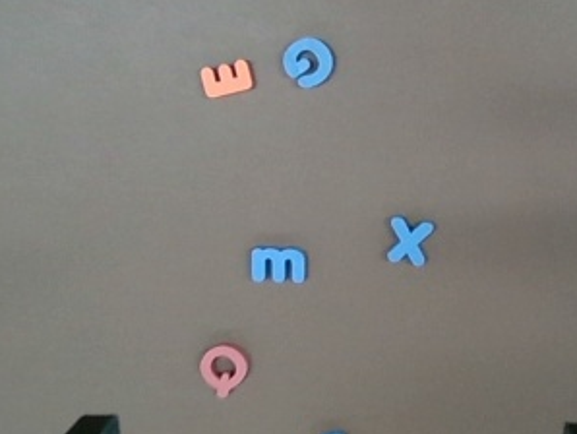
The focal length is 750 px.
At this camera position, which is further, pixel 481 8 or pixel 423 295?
pixel 423 295

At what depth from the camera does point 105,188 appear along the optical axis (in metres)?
0.539

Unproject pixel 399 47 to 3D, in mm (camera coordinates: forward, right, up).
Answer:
(490, 75, 113)

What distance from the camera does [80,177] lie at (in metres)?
0.539

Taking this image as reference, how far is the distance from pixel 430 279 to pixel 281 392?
13.6cm

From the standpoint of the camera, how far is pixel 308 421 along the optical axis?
0.557m

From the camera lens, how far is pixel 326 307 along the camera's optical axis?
53.7cm

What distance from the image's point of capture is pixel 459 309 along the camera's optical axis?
1.718 feet

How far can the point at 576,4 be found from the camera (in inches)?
18.45

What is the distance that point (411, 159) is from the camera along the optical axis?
1.660ft

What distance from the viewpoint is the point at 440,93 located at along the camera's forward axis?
494 millimetres

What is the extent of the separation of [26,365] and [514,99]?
15.53 inches

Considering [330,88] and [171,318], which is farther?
[171,318]

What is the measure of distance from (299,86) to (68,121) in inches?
6.27

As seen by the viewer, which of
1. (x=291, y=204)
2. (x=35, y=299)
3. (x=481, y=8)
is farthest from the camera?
(x=35, y=299)

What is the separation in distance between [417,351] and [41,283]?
0.270m

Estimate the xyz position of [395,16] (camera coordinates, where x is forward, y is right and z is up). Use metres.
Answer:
(0.486, 0.072, 0.133)

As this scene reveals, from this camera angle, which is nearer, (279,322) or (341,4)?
(341,4)

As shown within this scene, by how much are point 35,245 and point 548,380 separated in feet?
1.233

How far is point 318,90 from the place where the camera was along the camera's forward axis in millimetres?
504

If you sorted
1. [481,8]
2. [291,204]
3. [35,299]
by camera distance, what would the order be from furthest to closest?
[35,299]
[291,204]
[481,8]

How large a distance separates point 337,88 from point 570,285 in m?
0.213

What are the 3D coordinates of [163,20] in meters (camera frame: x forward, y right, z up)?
(0.508, -0.082, 0.131)
